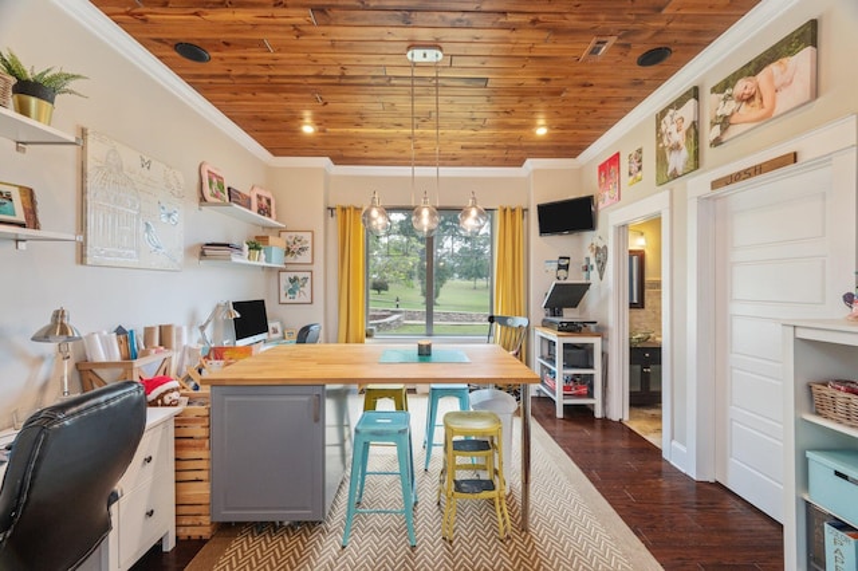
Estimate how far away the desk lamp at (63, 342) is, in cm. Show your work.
Endpoints: (35, 332), (70, 394)
True span ≈ 30.4 cm
Apparent span = √((70 - 35)² + (394 - 332)²) = 71 px
Focal length ≈ 390 px
Depth = focal length · true span / apparent span = 390 · 30.4 / 71 = 167.0 cm
